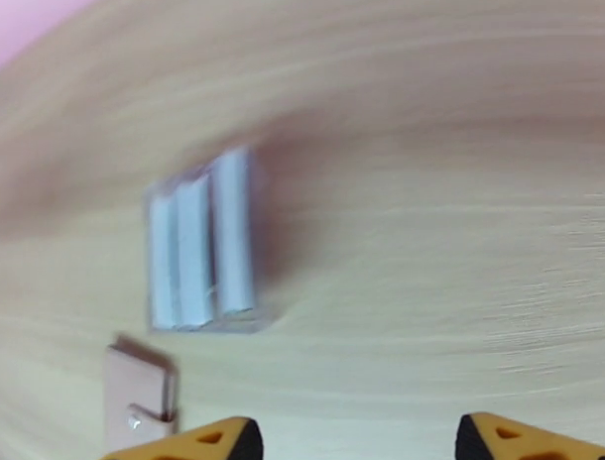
point (195, 60) camera range (centimetres): 34.8
depth reading for point (535, 139) (centimetres): 23.6
point (59, 192) z distance from camera (centimetres): 40.1
point (178, 100) depth estimate (centimetres): 34.8
